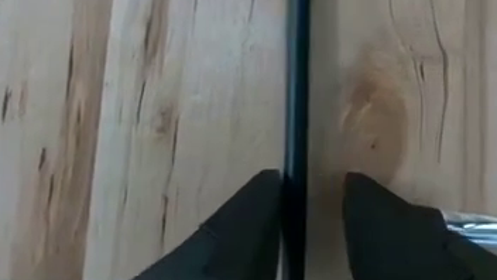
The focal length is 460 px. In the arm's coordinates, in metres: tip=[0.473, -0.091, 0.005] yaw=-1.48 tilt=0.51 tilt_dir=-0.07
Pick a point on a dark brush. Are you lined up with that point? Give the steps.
Dark brush: pixel (297, 70)
Spot straight below the gripper: (319, 196)
Offset right in the picture ≈ -0.005 m
Offset up in the picture ≈ 0.031 m
Picture right, in the arm's axes = (cos(yaw), sin(yaw)) = (cos(-1.48), sin(-1.48)) = (0.091, -0.996)
Picture up, in the arm's axes = (-sin(yaw), cos(yaw)) = (0.996, 0.091)
Move = offset right × picture right + offset up × picture up = -0.005 × (0.091, -0.996) + 0.031 × (0.996, 0.091) = (0.030, 0.008) m
Target = tip + move = (0.473, -0.091) + (0.030, 0.008) = (0.503, -0.083) m
Distance to move = √(0.030² + 0.008²) = 0.031 m
Lined up (within 0.02 m)? 0.031 ≥ 0.02, so no
